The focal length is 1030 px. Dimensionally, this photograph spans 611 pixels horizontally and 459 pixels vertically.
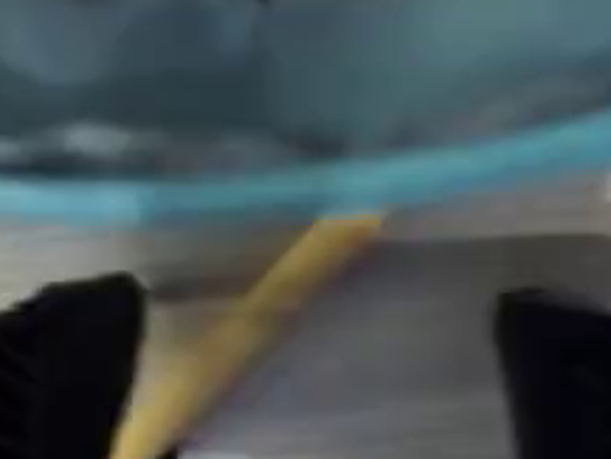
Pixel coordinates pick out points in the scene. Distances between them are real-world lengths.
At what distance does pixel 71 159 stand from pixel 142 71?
0.045 ft

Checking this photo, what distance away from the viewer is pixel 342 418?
218 millimetres

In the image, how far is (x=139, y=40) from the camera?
0.118 meters

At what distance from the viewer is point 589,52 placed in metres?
0.105

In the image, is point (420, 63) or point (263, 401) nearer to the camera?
point (420, 63)

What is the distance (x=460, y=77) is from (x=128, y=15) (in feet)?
0.146

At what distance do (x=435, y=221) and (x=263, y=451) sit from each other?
2.63 inches

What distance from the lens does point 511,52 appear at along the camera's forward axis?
107 millimetres

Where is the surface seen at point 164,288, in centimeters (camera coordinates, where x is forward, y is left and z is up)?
(20.7, 2.8, -1.2)

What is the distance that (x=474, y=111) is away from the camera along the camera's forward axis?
4.13 inches

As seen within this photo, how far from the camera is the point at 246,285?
0.205 m

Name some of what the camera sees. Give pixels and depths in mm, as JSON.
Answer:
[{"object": "light blue bag", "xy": [237, 66], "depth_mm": 116}, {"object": "tan pen", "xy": [237, 347], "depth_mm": 206}]

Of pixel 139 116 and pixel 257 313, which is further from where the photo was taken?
pixel 257 313

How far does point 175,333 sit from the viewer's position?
0.212m

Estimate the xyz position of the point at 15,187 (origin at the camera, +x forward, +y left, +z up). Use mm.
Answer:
(108, 30, 4)

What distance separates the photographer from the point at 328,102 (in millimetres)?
110

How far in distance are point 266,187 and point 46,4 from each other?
52 mm

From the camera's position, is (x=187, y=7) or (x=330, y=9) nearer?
(x=330, y=9)
